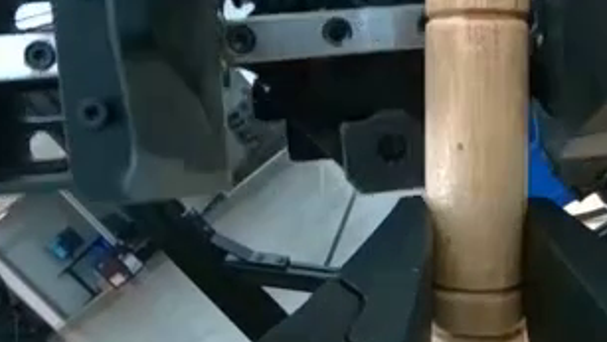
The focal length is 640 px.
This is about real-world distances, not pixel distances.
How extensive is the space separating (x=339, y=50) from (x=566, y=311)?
79 mm

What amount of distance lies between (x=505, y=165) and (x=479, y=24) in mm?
22

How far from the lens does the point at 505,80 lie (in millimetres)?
93

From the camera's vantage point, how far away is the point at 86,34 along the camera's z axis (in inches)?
4.88

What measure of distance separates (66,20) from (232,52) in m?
0.031

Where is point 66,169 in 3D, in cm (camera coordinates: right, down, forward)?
(-5.1, -0.1, 15.2)

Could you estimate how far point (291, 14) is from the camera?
139 mm

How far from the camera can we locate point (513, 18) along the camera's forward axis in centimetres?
9.3

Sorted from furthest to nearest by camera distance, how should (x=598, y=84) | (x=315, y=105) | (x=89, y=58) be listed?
(x=315, y=105), (x=89, y=58), (x=598, y=84)

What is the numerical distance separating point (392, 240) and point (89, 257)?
4.262 meters

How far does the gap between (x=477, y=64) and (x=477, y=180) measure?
0.69 inches

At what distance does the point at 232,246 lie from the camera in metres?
0.650

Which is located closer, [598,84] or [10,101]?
[598,84]

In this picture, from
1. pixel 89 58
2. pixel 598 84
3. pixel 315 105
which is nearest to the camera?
pixel 598 84

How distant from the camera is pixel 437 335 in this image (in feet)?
0.328

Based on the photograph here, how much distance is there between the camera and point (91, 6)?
12.3 cm

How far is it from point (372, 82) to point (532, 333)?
72 mm

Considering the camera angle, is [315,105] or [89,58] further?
[315,105]

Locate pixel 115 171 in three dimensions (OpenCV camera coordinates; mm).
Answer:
(-34, 0, 127)

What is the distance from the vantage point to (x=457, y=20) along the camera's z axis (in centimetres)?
9.4

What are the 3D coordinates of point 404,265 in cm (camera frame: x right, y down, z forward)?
(1.3, 1.2, 7.9)

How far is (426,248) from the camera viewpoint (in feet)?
0.278

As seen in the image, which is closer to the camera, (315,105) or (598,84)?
(598,84)
